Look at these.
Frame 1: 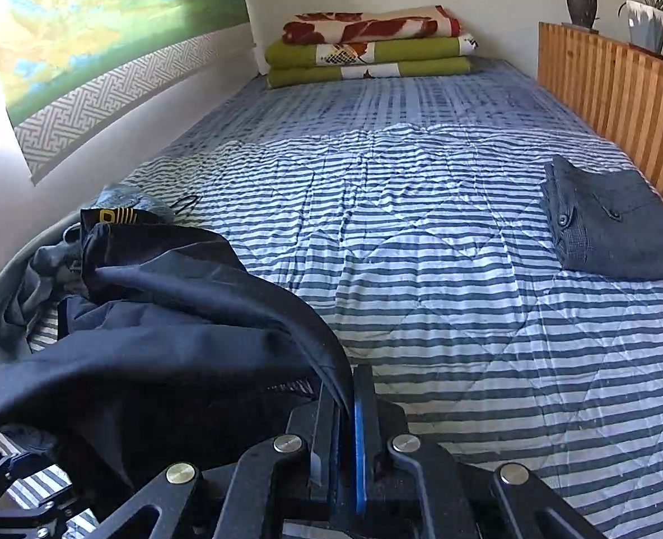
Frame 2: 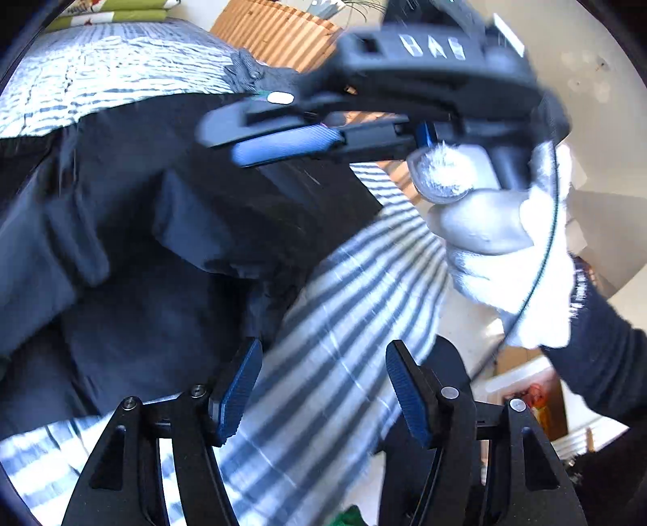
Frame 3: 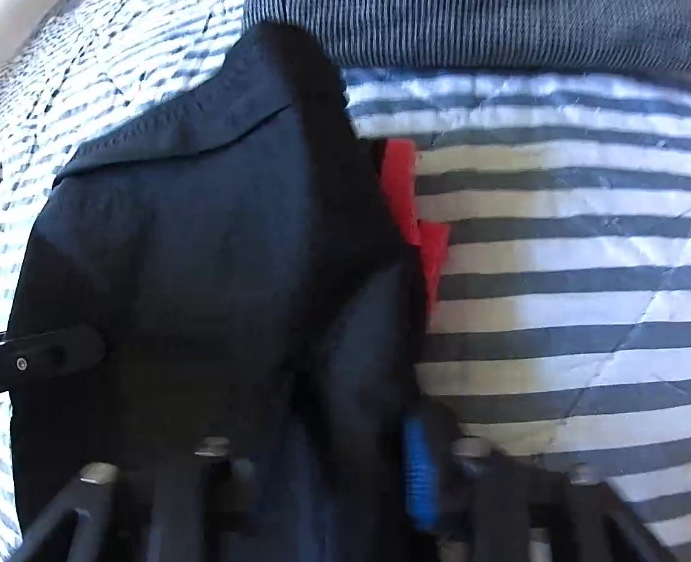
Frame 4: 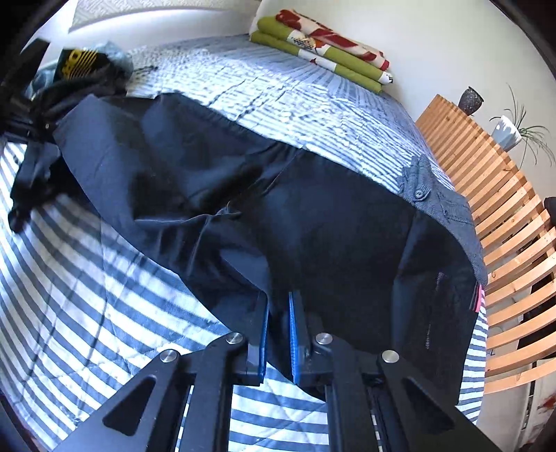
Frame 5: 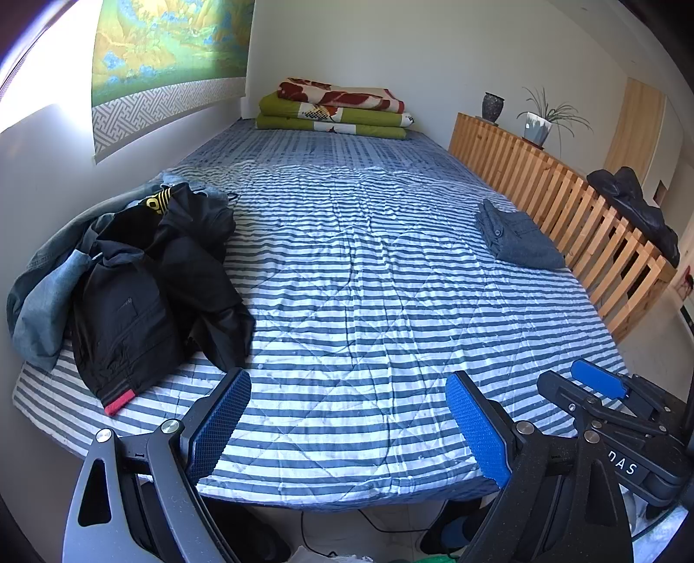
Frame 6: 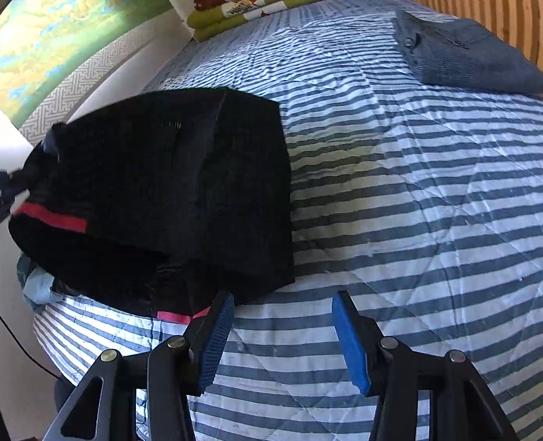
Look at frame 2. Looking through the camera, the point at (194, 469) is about 0.042 m away.
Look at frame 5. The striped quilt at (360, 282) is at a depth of 0.485 m.
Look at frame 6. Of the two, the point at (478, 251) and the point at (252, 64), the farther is the point at (252, 64).
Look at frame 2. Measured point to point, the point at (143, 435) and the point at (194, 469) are 0.027 m apart.
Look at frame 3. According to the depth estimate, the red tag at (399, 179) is 0.131 m from the camera.
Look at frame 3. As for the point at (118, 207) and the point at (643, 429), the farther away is the point at (118, 207).
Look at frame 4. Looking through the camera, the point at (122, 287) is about 0.148 m away.
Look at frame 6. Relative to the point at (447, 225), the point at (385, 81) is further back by 0.112 m.
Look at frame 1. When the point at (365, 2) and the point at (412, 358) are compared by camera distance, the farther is the point at (365, 2).
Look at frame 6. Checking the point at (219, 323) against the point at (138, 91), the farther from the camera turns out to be the point at (138, 91).
